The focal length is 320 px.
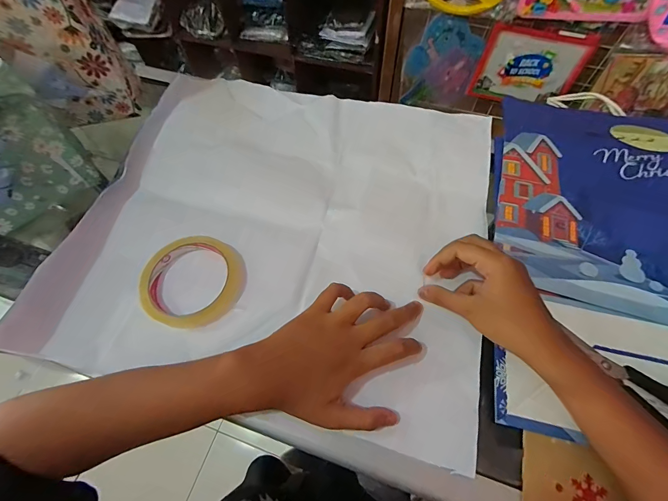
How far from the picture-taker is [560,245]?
1.076ft

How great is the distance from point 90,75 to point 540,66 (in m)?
1.142

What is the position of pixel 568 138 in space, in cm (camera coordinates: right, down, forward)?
(29.4, -14.1, 40.7)

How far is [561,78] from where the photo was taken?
3.212 ft

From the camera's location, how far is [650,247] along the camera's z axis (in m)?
0.327

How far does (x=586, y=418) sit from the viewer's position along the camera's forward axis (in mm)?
224

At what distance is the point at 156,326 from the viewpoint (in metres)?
0.302

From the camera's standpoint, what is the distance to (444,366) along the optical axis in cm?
28.6

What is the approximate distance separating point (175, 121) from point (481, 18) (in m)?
0.935

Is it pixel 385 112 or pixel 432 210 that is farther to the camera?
pixel 385 112

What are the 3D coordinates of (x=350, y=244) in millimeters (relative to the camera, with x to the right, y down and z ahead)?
(18, -6, 343)

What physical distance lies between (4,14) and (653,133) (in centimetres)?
74.0

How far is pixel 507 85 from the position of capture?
104.7 centimetres

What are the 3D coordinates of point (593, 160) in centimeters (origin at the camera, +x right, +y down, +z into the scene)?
(30.4, -10.5, 38.0)

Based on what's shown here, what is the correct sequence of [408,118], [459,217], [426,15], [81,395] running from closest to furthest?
1. [81,395]
2. [459,217]
3. [408,118]
4. [426,15]

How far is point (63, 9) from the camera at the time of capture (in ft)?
1.069

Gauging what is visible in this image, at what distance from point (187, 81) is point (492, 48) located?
943 mm

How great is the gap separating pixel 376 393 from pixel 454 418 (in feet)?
0.214

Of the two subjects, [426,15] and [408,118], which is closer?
[408,118]

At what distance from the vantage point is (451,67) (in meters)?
1.074

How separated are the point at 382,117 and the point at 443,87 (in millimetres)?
887

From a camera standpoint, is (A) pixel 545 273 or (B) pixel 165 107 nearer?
(A) pixel 545 273

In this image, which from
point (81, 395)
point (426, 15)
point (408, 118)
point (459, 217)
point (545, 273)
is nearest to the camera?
point (81, 395)
